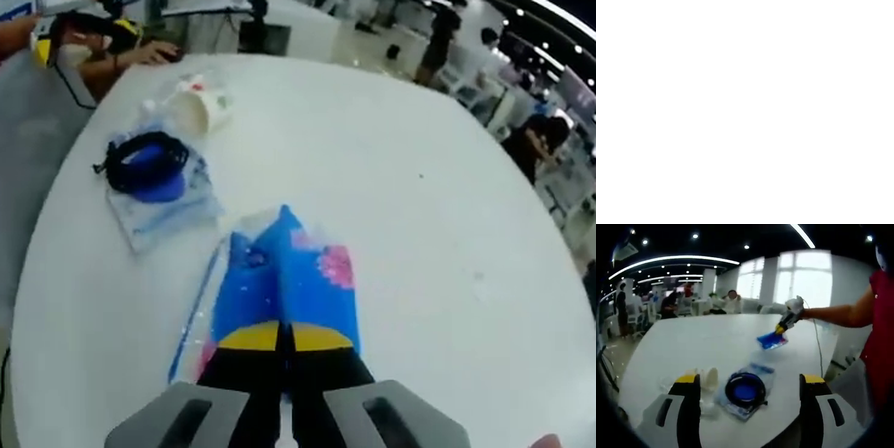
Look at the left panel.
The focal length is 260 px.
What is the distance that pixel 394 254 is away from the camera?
298mm

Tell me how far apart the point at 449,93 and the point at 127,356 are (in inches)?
123.24

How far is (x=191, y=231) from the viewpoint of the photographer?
256 millimetres

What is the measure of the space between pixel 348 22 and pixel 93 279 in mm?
5510

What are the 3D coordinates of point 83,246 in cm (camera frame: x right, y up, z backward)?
(-23.3, -2.9, -20.8)

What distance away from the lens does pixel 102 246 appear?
0.216m

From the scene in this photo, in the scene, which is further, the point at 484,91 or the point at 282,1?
the point at 484,91

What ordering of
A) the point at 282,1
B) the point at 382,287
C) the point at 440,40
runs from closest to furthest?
the point at 382,287
the point at 282,1
the point at 440,40

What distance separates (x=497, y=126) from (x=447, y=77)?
3.304 feet

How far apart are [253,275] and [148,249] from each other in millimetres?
142

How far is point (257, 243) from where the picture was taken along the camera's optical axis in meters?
0.178

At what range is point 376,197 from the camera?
0.352 m

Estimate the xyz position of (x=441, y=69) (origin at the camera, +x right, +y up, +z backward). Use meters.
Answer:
(1.731, 1.769, -2.286)

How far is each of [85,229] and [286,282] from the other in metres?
0.249

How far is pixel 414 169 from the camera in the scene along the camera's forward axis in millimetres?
423

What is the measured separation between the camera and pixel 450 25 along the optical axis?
2.079 metres

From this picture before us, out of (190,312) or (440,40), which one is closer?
(190,312)

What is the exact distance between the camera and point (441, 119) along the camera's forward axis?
638 millimetres

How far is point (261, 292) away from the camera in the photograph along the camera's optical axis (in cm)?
15.3

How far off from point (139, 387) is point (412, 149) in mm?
555

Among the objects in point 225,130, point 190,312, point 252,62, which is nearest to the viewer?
point 190,312

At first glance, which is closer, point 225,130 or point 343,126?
point 225,130

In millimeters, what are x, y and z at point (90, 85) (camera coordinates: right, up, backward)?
(-585, 386, -469)
